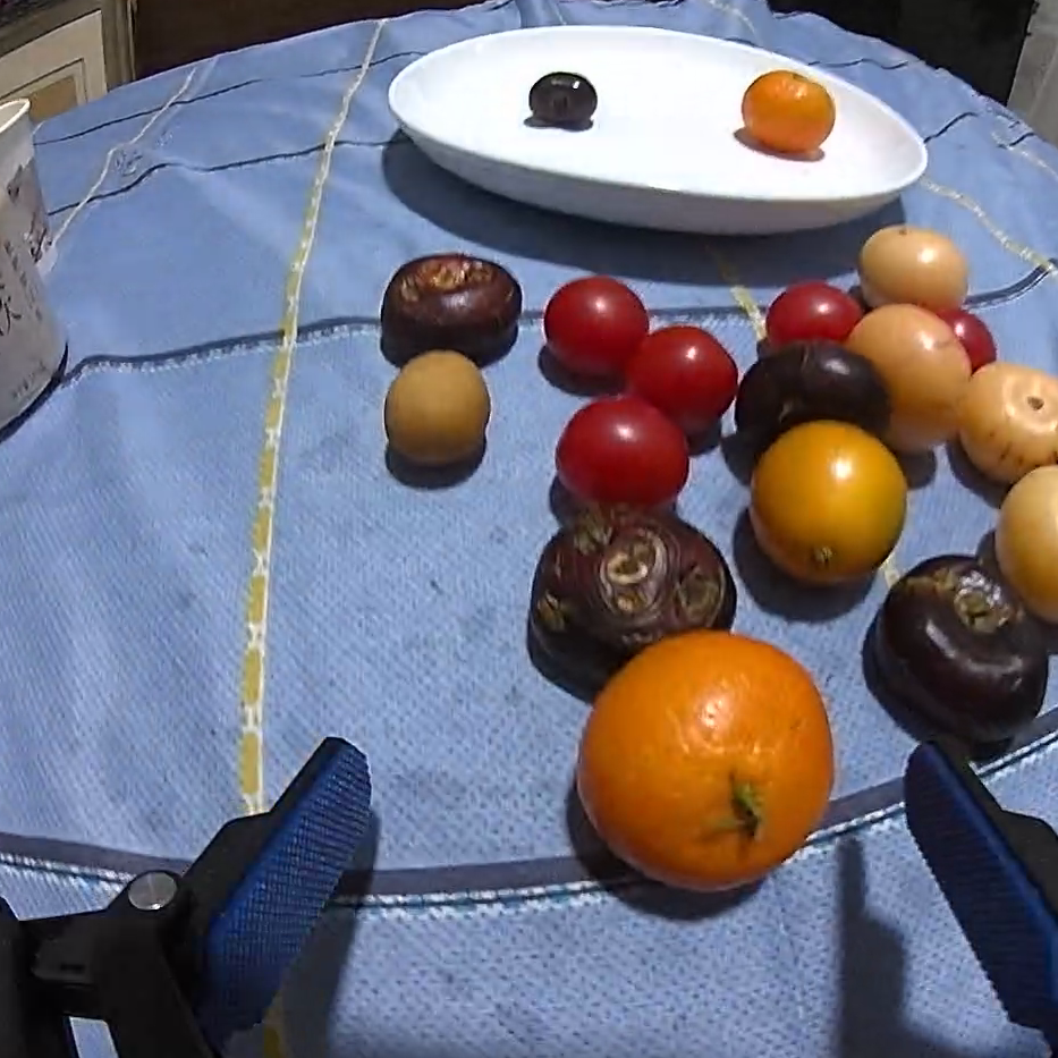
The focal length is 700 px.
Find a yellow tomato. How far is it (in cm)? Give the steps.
Location: (828, 500)
Edges: (828, 421), (828, 586)
Span in the image = 586 - 421 = 165 px
Physical span ≈ 3.8 cm
Distance = focal length · physical span / span in the image = 700 · 3.8 / 165 = 16.1 cm
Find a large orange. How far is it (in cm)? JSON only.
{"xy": [705, 759], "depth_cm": 10.3}
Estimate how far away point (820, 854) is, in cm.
13.3
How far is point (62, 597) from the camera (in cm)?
14.2
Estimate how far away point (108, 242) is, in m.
0.234
